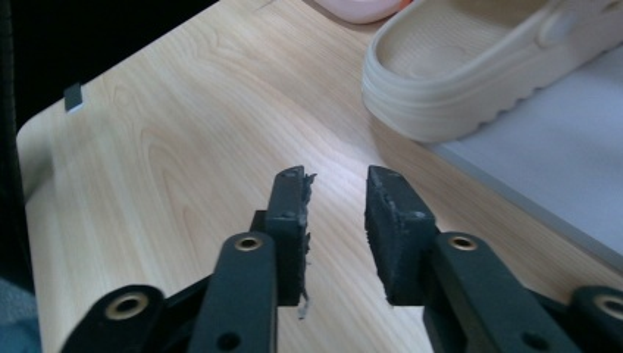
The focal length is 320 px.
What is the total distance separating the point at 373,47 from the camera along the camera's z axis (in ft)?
0.667

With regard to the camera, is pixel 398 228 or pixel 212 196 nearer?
pixel 398 228

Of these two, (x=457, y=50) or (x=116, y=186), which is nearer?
(x=457, y=50)

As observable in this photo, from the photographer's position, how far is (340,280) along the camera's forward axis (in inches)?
7.50

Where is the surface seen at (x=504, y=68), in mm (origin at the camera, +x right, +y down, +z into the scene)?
(110, -61, 179)

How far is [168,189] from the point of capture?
26.3 centimetres

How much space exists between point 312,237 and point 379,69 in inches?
4.47

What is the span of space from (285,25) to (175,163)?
19.4 centimetres

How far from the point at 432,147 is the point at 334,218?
0.274ft

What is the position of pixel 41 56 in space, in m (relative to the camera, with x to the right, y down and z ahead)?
(-0.320, -0.142, 0.377)

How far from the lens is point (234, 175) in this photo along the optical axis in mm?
254

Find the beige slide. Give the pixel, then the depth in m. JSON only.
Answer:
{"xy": [470, 74], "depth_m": 0.173}

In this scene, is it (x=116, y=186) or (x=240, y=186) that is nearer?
(x=240, y=186)

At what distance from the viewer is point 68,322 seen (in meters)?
0.219

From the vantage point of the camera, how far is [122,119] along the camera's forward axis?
330 millimetres

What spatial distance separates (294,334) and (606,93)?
0.808 ft

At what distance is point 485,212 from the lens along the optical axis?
0.192 metres

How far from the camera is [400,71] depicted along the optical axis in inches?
8.34
